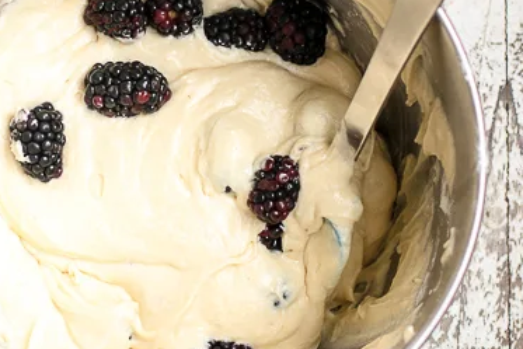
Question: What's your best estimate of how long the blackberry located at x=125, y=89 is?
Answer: Roughly 3 cm.

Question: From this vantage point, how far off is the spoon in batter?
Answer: Roughly 67 cm.

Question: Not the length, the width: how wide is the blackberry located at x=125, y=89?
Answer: Roughly 2 cm.

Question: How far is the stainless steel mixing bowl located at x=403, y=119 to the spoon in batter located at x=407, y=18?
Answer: Roughly 9 cm.

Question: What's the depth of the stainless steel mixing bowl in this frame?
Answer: Roughly 75 cm.

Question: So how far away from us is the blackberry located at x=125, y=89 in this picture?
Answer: Roughly 75 cm.

